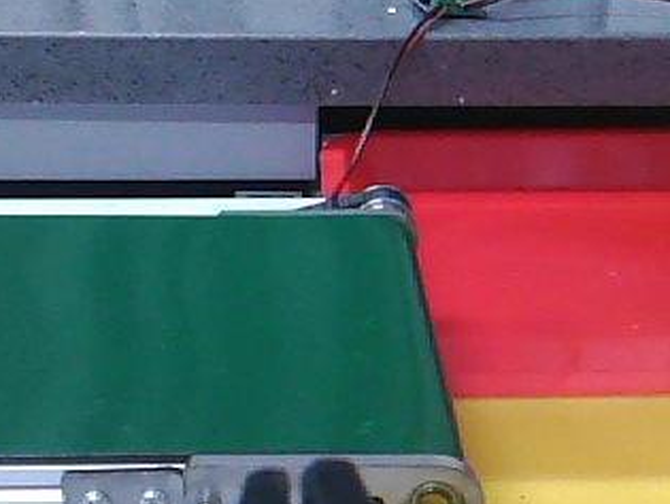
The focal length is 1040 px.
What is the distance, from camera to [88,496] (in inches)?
11.16

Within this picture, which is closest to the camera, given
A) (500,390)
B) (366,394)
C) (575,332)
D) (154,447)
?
(154,447)

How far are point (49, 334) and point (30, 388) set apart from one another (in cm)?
3.0

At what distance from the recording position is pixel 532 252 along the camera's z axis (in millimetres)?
539

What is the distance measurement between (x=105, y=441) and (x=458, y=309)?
23.4 centimetres

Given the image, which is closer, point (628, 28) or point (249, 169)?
point (628, 28)

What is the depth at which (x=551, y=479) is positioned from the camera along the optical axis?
38.0 centimetres

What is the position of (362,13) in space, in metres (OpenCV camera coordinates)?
(0.015, -0.132, 0.585)

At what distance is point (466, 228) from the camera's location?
562 mm

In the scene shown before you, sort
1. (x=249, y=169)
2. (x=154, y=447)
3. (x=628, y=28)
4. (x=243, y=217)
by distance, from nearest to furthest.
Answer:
(x=154, y=447), (x=243, y=217), (x=628, y=28), (x=249, y=169)

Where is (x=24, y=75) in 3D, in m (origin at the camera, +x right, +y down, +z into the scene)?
(-0.163, -0.093, 0.546)

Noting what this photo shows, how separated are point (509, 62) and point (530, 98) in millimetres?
24

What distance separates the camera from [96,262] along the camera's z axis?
1.249 feet

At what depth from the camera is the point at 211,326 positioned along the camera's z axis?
34.4 centimetres

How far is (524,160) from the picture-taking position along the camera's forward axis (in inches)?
23.20

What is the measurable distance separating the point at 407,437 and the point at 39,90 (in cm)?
34.0

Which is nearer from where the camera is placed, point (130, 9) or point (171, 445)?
point (171, 445)

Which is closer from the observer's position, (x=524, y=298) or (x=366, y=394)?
(x=366, y=394)

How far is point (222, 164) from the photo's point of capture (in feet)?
1.958

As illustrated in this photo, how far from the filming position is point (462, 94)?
561 mm

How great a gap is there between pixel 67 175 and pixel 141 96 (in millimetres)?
75

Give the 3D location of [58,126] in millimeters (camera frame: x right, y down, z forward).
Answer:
(-153, -69, 575)

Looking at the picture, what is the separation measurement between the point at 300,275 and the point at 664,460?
14.6 cm
